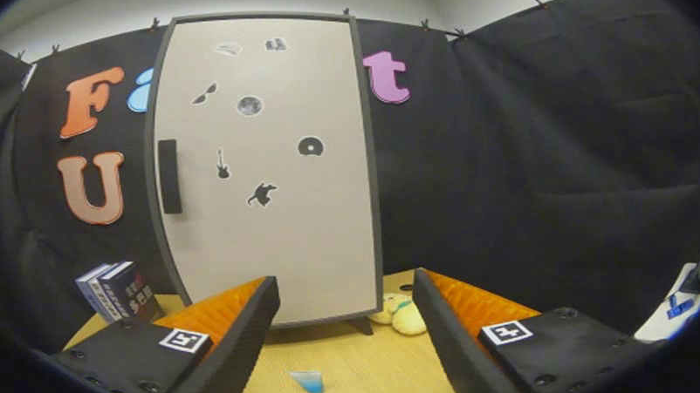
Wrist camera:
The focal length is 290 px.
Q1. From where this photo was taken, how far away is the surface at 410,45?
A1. Approx. 1199mm.

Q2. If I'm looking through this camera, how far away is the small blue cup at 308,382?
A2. Approx. 403mm.

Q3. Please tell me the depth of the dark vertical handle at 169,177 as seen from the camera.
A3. Approx. 409mm.

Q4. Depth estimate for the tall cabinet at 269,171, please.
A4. Approx. 475mm.

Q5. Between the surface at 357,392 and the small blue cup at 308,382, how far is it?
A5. Approx. 99mm.

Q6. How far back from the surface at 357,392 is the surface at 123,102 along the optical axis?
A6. Approx. 387mm.

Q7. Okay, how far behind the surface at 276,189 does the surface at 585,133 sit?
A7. Approx. 281mm.

